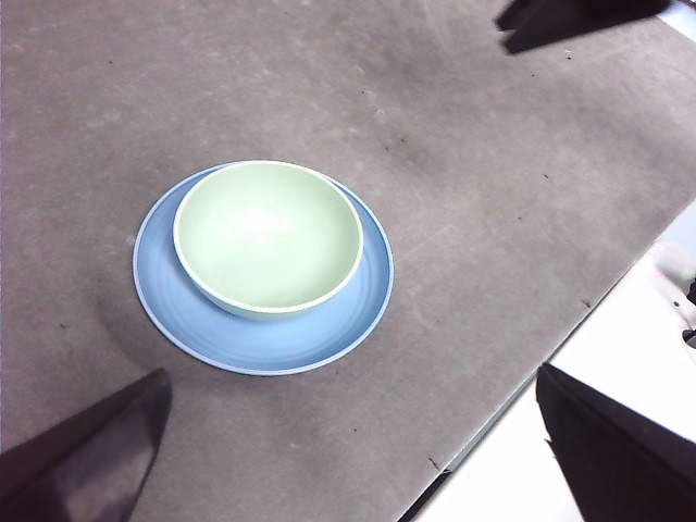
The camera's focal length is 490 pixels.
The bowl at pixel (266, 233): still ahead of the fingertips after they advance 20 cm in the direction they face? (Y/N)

Y

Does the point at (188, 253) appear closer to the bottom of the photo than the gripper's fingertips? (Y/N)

N

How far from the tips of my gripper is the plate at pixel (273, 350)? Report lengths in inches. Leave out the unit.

10.0

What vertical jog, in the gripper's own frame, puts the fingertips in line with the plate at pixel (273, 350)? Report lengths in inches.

down: 4.7

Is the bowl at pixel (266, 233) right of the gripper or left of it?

left

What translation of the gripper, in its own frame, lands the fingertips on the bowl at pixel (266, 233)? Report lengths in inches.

left: 3.1, down: 2.1 and forward: 11.8

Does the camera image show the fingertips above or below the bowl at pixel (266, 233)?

below

